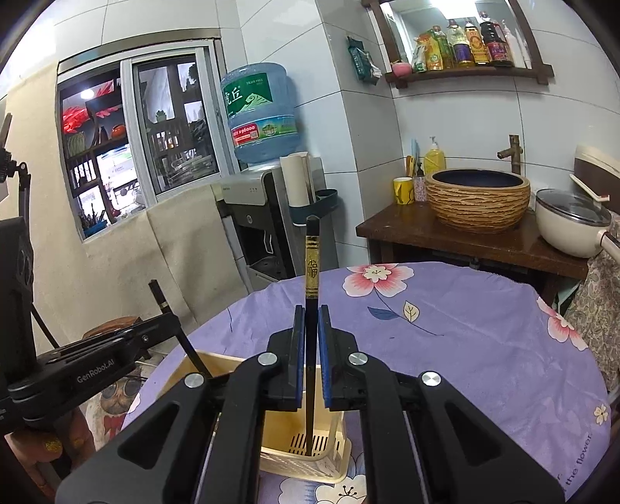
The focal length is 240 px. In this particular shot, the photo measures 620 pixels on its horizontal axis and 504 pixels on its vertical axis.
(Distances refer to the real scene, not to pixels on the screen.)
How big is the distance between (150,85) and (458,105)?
4.373ft

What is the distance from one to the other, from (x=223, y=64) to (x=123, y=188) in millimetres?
736

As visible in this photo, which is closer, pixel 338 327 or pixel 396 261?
pixel 338 327

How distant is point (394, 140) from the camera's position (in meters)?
0.946

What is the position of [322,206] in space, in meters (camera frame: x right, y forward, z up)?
(0.042, 0.798, 0.147)

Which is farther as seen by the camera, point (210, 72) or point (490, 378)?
point (210, 72)

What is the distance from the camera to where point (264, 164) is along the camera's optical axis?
2.728 feet

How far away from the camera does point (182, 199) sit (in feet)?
2.828

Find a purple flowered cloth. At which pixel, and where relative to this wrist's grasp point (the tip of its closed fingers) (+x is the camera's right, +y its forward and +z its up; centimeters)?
(446,341), offset (20.7, 17.3, -10.3)

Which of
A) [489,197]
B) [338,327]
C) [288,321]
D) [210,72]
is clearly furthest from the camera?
[210,72]

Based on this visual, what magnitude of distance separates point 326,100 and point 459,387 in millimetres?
888

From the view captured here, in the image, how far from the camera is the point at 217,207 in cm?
97.6

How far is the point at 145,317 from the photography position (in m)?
0.802

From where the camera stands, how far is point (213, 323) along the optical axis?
462 mm

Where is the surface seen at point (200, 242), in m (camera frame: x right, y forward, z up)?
(-0.464, 0.945, 0.033)

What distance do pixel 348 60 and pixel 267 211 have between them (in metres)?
0.649

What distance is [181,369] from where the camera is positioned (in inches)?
6.79

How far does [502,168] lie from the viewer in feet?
2.287

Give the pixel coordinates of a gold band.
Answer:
(311, 268)
